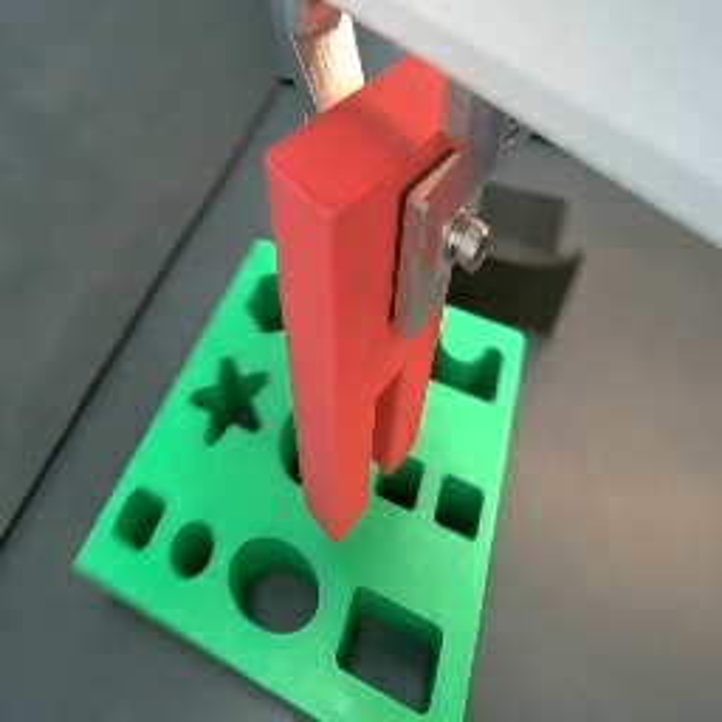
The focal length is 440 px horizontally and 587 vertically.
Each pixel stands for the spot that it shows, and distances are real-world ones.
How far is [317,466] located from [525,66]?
0.137 m

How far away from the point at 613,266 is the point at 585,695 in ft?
0.981

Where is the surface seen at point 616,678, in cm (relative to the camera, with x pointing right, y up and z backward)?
(16.5, -14.7, -27.3)

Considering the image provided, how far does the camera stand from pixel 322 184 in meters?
0.102

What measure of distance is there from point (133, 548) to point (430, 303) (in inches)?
8.77

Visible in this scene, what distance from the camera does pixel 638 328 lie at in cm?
39.6

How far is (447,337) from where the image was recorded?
0.334 m

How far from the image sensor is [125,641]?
28.7 centimetres

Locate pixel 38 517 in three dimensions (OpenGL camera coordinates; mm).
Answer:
(-234, -86, -326)

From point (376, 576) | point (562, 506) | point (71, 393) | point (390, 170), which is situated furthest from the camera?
point (71, 393)

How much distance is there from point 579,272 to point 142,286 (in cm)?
42.0

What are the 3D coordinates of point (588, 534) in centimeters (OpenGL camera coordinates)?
(16.9, -9.1, -31.4)

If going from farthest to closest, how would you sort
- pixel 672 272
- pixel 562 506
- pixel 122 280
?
1. pixel 672 272
2. pixel 122 280
3. pixel 562 506

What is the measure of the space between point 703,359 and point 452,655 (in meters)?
0.313

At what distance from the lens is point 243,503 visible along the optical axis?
0.908 ft

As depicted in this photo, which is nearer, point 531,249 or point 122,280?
point 122,280

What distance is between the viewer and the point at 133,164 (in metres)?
0.393

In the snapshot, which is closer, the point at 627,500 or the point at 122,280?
the point at 627,500

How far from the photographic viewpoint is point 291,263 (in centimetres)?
11.9

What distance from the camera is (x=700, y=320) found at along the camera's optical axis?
0.399m

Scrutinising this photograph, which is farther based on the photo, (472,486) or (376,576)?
(472,486)

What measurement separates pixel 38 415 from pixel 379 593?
0.280 meters

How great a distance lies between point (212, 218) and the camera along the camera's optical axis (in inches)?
18.56
